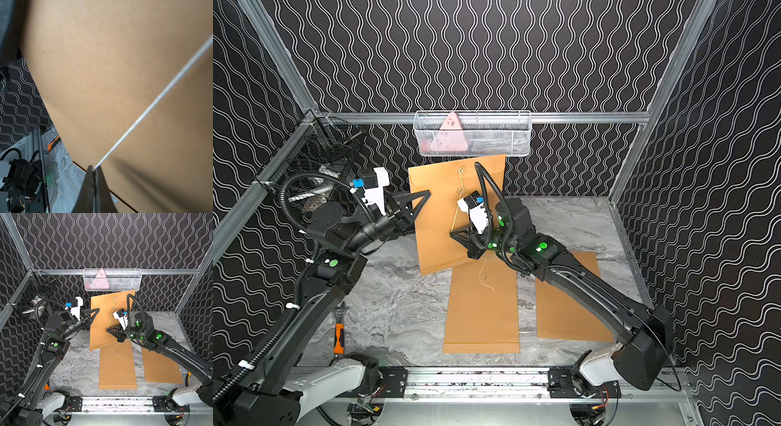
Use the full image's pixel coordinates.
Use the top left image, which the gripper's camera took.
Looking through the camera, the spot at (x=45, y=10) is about 5.8 cm away.
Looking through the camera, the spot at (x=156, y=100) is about 5.7 cm away.
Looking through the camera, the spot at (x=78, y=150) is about 16.6 cm away.
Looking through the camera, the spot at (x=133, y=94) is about 6.3 cm away.
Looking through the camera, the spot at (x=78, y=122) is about 11.8 cm away.
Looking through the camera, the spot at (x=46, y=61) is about 8.2 cm away.
